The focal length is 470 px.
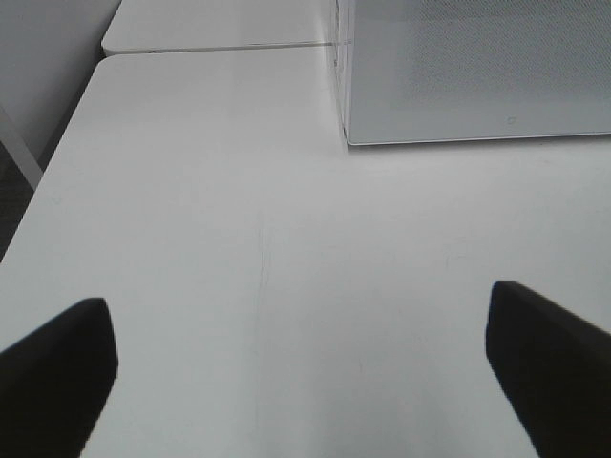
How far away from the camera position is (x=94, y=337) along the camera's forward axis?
0.11 metres

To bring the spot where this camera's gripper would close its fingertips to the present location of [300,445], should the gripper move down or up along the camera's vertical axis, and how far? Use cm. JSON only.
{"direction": "down", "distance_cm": 13.7}

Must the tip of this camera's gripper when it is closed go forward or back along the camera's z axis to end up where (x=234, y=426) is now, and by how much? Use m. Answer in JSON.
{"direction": "forward", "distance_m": 0.228}

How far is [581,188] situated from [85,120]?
58.5cm

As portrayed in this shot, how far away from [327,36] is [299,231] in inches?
14.81

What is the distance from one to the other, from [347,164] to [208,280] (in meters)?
0.20

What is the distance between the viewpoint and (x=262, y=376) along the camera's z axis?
37.3 centimetres

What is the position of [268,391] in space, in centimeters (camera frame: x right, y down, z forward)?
(-2.7, 14.2, 36.5)

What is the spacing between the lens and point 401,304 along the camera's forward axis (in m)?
0.41

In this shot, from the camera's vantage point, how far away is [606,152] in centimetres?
51.7

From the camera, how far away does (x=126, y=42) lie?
73.5cm

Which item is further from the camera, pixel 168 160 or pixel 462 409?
pixel 168 160

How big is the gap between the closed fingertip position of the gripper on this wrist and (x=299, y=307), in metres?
0.30

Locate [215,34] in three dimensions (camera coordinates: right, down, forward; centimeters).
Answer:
(-13.8, -27.1, 73.9)

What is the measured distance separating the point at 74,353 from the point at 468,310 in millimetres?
359

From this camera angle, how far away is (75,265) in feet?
1.50

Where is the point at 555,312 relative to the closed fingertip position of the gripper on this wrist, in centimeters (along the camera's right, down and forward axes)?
(5.3, -1.0, -2.1)

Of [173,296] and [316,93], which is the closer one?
[173,296]

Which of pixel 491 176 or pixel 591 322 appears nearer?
pixel 591 322

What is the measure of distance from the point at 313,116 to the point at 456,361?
337 mm

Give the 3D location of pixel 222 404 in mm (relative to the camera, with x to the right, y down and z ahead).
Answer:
(-61, 149, 361)

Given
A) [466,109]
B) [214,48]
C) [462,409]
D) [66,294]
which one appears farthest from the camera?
[214,48]

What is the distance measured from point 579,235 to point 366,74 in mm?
251

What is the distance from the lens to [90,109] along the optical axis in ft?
2.05

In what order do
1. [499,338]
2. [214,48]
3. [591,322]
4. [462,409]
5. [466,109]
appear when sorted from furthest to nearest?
[214,48], [466,109], [591,322], [462,409], [499,338]

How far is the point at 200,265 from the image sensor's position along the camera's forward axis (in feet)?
1.47

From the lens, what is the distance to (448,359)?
1.229 ft
